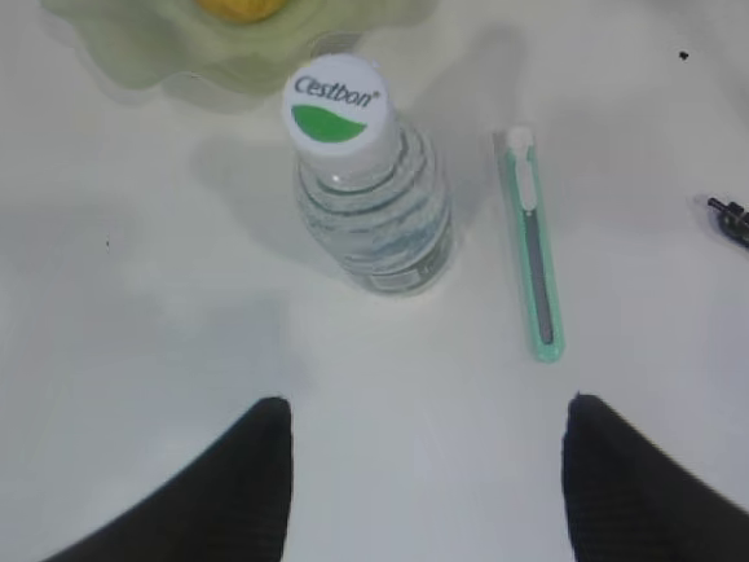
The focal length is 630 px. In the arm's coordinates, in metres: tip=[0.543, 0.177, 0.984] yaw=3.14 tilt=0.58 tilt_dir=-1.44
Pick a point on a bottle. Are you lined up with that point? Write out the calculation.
Bottle: pixel (369, 193)
Going straight down, the gripper lands at: (454, 420)
Error right in the picture ≈ -0.023 m
Error up in the picture ≈ 0.074 m
Picture right, in the arm's axes = (cos(yaw), sin(yaw)) = (cos(3.14), sin(3.14)) = (-1.000, 0.002)
Picture up, in the arm's axes = (-sin(yaw), cos(yaw)) = (-0.002, -1.000)
Move = error right * picture right + error up * picture up = -0.023 * (-1.000, 0.002) + 0.074 * (-0.002, -1.000) = (0.023, -0.074) m
Target = tip + move = (0.543, 0.177) + (0.023, -0.074) = (0.566, 0.103) m
Distance to move = sqrt(0.023^2 + (-0.074)^2) = 0.077 m
Lined up (within 0.02 m)? 0.077 >= 0.02, so no
